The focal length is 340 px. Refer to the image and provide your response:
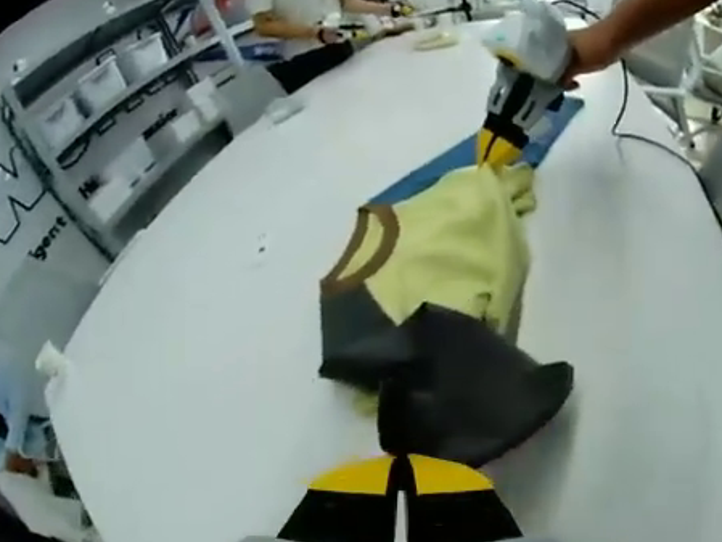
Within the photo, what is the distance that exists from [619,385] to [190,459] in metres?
0.40

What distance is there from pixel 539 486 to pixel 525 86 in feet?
1.21

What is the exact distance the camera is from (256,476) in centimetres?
24.8

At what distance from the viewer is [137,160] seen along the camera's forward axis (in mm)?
1837

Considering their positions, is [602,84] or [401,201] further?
[602,84]

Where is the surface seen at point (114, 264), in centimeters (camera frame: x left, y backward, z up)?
(90.7, -102.2, 4.8)

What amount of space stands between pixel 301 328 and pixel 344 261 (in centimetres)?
9.1

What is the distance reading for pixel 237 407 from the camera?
1.005 feet

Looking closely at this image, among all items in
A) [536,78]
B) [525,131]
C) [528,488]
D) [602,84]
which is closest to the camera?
[528,488]

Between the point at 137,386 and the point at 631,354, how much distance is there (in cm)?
57.5

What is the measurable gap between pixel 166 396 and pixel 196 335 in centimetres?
9.1

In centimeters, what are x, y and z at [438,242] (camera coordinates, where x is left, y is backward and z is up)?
(-7.1, -31.4, 2.8)

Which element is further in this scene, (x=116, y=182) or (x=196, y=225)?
(x=116, y=182)

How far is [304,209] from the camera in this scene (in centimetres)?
51.0

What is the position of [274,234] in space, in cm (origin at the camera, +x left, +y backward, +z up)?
(12.9, -49.5, 5.6)

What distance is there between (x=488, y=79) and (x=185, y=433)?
0.87 metres

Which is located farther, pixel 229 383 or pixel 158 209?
pixel 158 209

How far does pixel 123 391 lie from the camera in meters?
0.40

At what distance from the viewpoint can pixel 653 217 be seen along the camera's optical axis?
267 mm

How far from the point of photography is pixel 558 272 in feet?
0.90

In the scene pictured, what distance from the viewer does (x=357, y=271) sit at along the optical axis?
1.197 feet

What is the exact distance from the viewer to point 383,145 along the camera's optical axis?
1.877ft

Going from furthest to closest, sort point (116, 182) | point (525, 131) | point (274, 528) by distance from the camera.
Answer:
point (116, 182), point (525, 131), point (274, 528)
